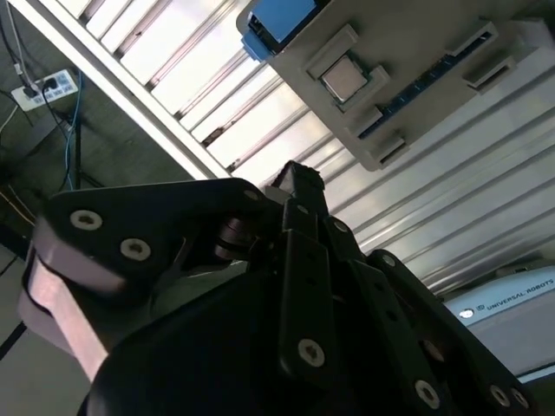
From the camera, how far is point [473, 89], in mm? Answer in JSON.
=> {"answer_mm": 328}
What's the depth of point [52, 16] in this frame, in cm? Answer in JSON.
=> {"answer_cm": 32.1}
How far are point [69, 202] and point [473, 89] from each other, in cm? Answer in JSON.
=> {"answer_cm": 36.2}
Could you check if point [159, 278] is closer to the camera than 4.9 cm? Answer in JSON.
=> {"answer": false}
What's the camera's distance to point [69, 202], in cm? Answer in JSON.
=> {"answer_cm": 7.9}
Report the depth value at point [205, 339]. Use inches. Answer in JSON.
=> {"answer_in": 2.5}
